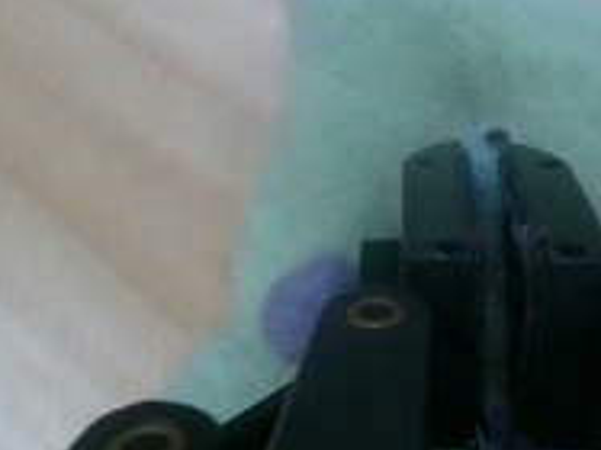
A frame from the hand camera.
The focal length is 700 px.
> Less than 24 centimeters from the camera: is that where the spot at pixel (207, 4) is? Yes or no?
Yes
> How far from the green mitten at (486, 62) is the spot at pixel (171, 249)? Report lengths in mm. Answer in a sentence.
distance from the spot at pixel (171, 249) to the green mitten at (486, 62) is roughly 67 millimeters
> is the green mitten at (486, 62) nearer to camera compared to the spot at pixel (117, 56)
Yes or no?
Yes
